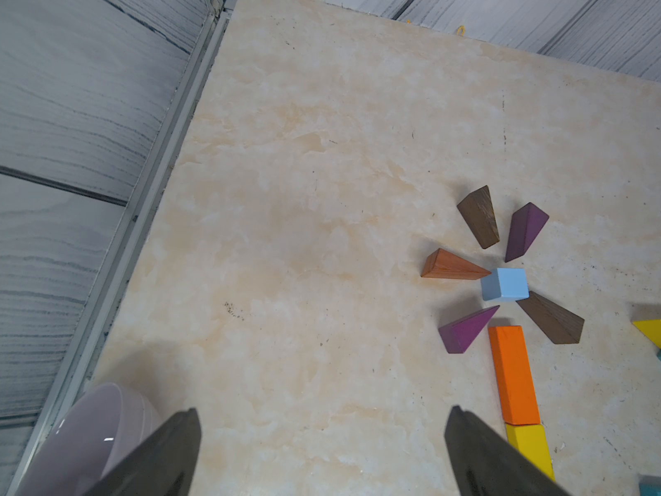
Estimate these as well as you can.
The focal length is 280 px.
What's the camera's distance to the pale bowl located at (93,428)? 22.4 centimetres
What's the camera's distance to the spot at pixel (6,226)? 22.6 centimetres
What's the camera's distance to the spot at pixel (307,418)? 26.2 centimetres
